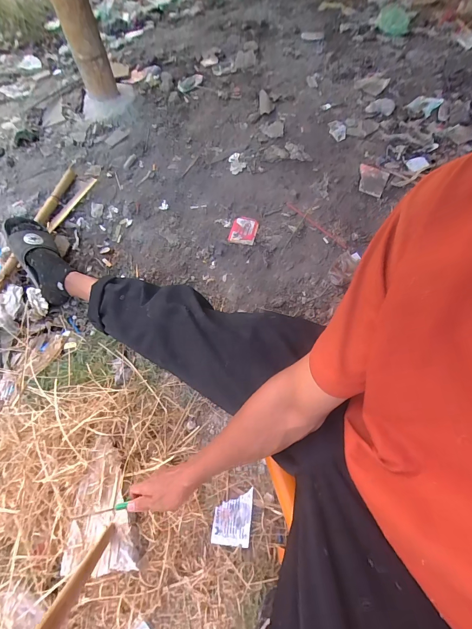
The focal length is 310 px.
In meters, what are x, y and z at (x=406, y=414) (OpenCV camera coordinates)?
(0.148, 0.087, 0.273)

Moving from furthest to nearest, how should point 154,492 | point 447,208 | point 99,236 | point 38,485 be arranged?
point 99,236 → point 38,485 → point 154,492 → point 447,208

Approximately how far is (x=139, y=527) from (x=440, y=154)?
1.407 m

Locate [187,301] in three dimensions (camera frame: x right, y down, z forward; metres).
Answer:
(-0.088, -0.024, 0.573)

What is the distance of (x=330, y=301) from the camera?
85.0 cm

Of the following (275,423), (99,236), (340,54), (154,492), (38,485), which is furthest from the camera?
(340,54)

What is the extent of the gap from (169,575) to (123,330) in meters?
0.468

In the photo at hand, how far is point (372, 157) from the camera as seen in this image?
3.569 feet

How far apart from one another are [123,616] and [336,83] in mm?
1753

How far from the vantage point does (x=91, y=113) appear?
1384 millimetres

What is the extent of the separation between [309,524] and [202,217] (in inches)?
33.38

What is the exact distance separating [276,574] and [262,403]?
0.389m

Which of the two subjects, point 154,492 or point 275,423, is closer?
point 275,423

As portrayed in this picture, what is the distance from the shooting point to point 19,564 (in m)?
0.557

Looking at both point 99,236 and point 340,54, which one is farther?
point 340,54

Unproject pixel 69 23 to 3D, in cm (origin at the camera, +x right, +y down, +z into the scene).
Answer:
(-63.4, -110.6, 119.2)

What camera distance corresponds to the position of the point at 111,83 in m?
1.362

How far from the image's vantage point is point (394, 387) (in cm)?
26.6

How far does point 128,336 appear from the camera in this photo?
65.2cm

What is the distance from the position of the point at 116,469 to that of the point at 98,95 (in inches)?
58.96

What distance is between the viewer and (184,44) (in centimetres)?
166.4

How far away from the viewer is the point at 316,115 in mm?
1206
